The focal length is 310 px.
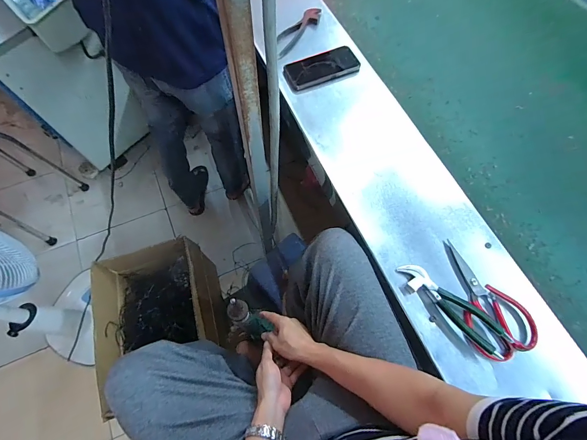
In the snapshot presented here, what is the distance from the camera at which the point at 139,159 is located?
1.519 meters

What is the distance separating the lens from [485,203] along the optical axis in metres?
0.633

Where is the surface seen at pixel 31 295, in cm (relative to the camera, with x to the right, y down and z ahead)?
(-103.0, 29.5, 121.5)

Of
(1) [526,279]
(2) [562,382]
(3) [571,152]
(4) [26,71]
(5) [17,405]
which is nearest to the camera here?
(2) [562,382]

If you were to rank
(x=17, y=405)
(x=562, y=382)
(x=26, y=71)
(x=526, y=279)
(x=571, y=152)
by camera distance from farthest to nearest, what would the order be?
(x=17, y=405) → (x=26, y=71) → (x=571, y=152) → (x=526, y=279) → (x=562, y=382)

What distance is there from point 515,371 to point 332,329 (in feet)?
0.953

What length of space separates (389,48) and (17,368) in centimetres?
172.5

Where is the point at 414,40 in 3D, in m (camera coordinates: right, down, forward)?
(0.322, -0.480, 0.825)

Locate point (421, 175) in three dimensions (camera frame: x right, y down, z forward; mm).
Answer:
(260, -90, 625)

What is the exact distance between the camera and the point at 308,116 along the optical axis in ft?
2.254

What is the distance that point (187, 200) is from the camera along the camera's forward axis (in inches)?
51.74

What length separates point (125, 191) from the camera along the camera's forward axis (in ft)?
4.809

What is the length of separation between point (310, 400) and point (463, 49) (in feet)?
2.935

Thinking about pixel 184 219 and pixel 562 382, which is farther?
pixel 184 219

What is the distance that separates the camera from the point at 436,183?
62.0cm

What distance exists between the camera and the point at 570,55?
0.798 meters

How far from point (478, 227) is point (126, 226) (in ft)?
4.562

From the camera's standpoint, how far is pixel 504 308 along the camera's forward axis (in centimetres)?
52.6

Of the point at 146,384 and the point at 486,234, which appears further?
the point at 486,234

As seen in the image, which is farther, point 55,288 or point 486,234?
point 55,288

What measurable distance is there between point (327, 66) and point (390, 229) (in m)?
0.418

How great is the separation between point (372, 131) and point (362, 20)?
0.396m

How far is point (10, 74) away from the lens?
0.930m
